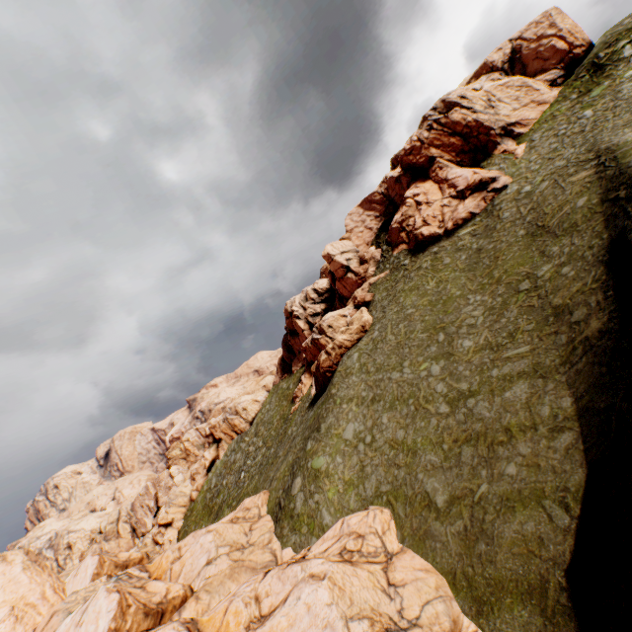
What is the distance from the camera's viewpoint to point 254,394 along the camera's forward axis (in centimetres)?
6800

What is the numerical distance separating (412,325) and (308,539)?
64.3 feet

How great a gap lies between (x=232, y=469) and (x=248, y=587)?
133 feet

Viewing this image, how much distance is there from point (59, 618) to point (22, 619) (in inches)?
414

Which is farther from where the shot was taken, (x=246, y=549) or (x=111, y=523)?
(x=111, y=523)

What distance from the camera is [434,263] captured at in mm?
34812

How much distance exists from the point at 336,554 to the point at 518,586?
8.82 m

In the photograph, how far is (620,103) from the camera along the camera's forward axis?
2764cm

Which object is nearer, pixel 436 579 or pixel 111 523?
pixel 436 579

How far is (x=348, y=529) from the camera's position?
19.1m

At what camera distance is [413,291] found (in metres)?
34.4

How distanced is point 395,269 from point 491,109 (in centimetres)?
2369

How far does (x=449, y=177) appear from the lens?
39.4 meters

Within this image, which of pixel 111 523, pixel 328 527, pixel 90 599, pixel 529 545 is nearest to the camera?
pixel 529 545

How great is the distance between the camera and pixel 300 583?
48.6 ft

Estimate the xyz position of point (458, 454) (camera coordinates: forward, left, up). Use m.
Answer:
(18.11, -8.18, -7.95)

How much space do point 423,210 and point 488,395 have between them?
2845 cm

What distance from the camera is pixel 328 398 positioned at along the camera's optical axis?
3209 centimetres

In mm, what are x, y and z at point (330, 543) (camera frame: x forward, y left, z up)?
(18859, -855, -13585)

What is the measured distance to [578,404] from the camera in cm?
1394

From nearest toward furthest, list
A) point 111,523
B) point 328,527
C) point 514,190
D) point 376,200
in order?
point 328,527 < point 514,190 < point 376,200 < point 111,523

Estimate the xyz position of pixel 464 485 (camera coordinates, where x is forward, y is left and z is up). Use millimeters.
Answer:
(16531, -7775, -8860)

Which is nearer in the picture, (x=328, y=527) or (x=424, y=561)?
(x=424, y=561)
